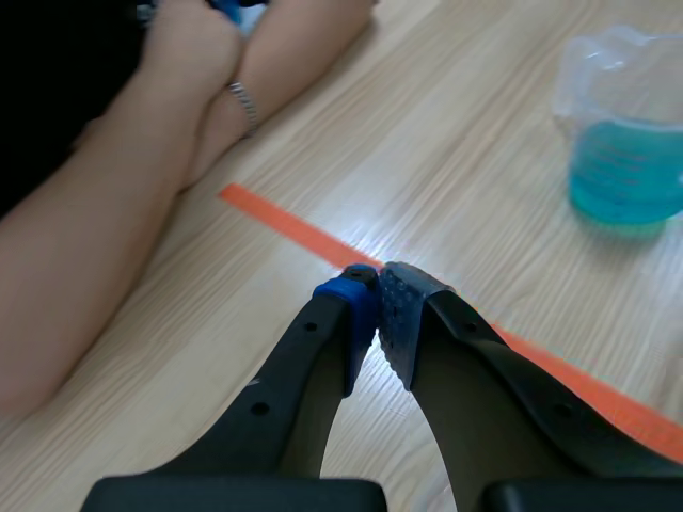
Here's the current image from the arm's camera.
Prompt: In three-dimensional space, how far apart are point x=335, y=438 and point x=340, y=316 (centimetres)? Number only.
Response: 18

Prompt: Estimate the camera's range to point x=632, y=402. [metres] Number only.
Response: 0.22

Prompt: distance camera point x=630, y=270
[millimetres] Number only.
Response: 263

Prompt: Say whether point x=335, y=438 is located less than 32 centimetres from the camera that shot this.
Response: Yes

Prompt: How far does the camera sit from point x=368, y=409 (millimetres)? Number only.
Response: 245

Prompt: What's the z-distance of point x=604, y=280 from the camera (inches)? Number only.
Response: 10

